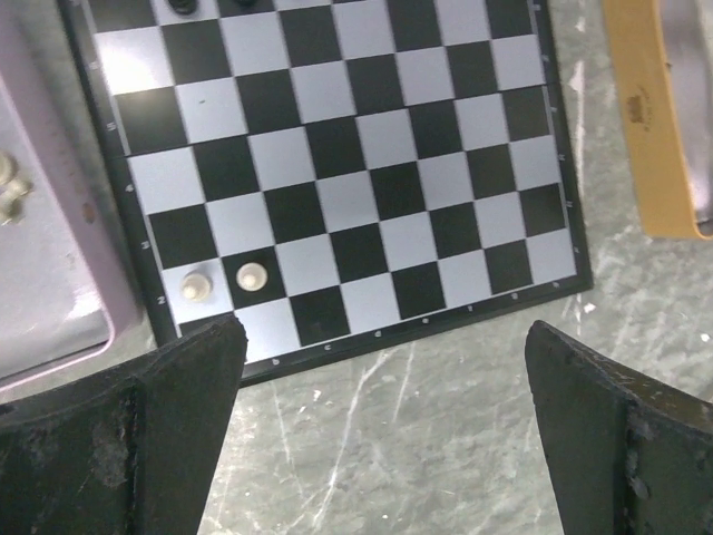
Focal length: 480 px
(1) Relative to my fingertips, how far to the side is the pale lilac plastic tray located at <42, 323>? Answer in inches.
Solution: Something like 7.8 in to the left.
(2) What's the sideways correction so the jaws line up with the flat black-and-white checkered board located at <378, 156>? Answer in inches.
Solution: 0.4 in to the left, roughly.
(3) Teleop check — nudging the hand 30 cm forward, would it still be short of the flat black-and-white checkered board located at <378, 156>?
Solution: no
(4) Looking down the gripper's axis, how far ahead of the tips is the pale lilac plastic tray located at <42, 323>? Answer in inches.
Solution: 2.5 in in the pointing direction.
